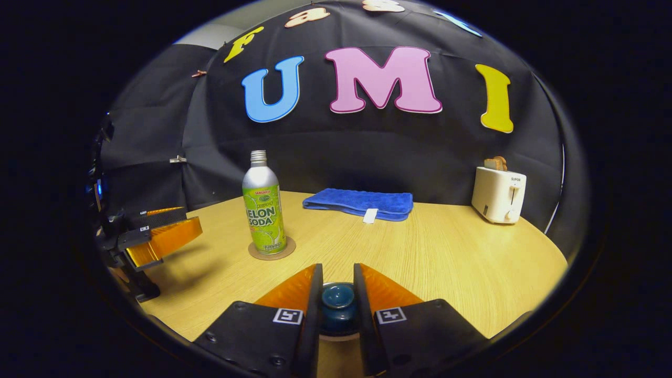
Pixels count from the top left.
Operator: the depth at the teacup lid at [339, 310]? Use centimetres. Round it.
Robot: 9 centimetres
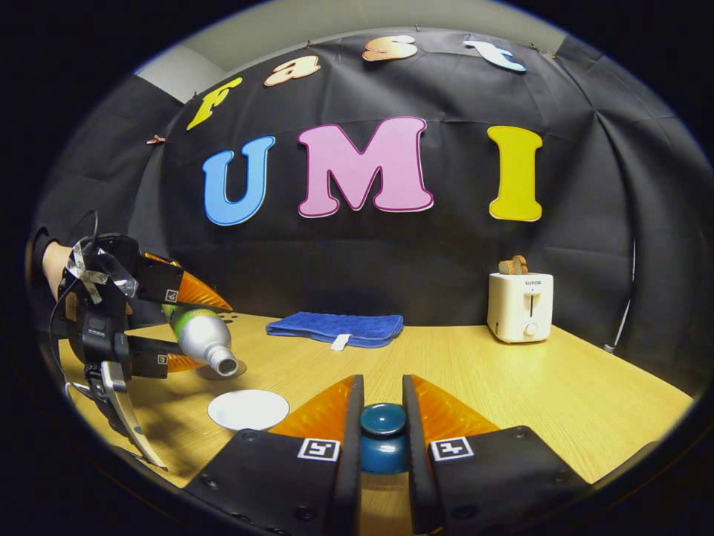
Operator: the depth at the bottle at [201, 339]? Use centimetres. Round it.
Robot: 21 centimetres
